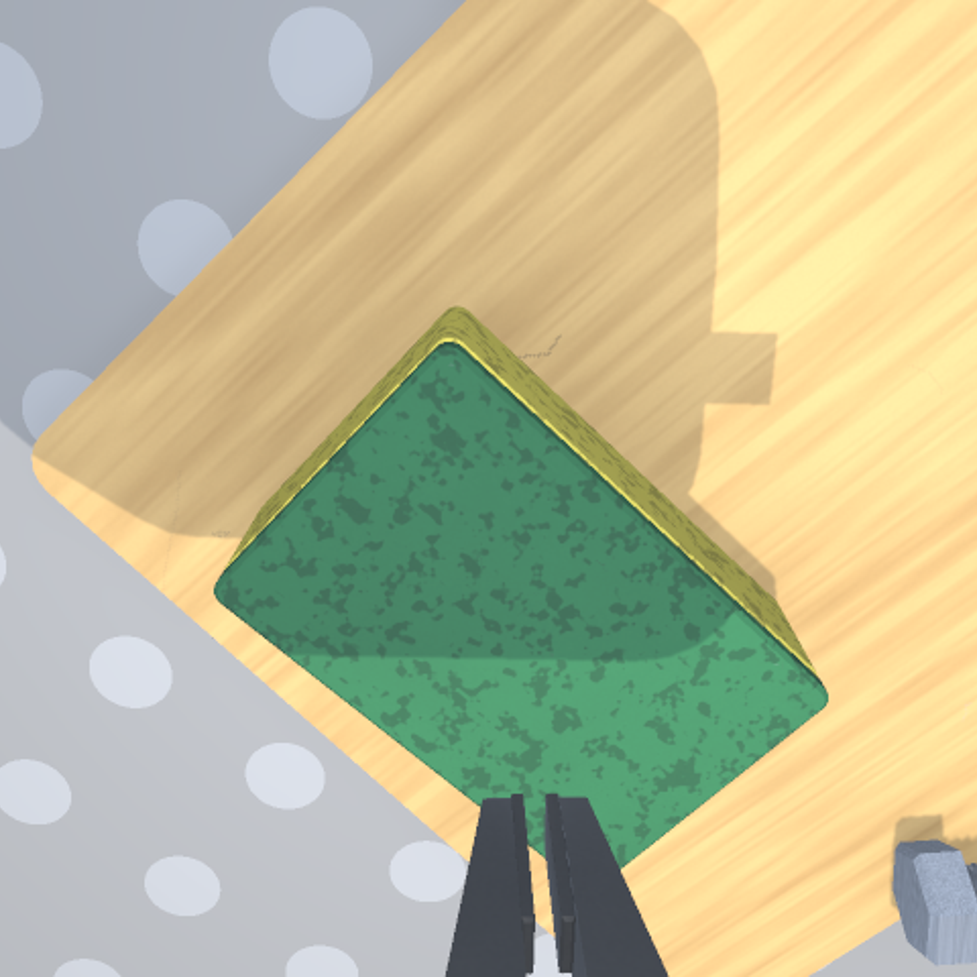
the sponge @ x=520, y=599 vertical offset from gripper line, end-effector frame (millimeters; count up as positive):
+5
the sponge @ x=520, y=599 forward distance from tips along the tool axis (millimeters):
54
the spot at x=143, y=237 depth (from camera) (millimeters):
204
fingertips → the spot at x=397, y=570 (millimeters):
60
tool-frame up/down offset to the spot at x=143, y=237 (millimeters; use signs: + is up):
+64
